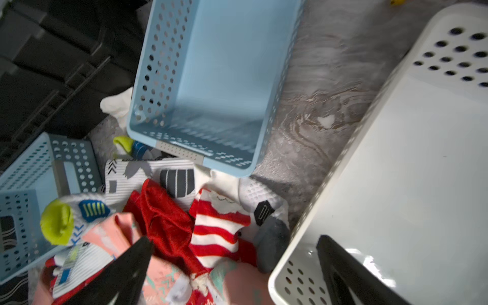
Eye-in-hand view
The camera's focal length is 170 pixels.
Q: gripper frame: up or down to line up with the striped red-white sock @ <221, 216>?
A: down
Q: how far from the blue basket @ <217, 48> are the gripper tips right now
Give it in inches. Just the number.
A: 11.9
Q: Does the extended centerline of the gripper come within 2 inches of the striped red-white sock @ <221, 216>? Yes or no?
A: No.
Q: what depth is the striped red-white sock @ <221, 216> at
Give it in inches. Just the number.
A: 9.4
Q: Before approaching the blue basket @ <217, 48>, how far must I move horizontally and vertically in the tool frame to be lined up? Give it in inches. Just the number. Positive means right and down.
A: -1.4, -4.0
